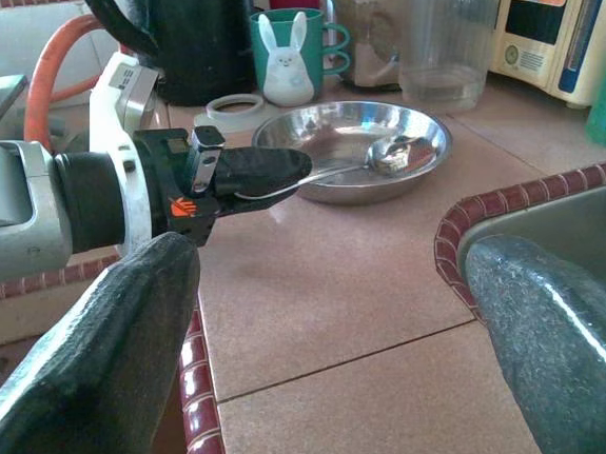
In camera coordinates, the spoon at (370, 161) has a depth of three hundred sixty-four millimetres.
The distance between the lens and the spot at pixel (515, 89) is four hundred seventy-nine millimetres.
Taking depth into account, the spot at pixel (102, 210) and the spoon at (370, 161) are two hundred thirty-one millimetres apart.
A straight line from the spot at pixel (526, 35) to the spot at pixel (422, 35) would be one hundred three millimetres long.
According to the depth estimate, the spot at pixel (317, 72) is four hundred sixty-five millimetres from the camera.
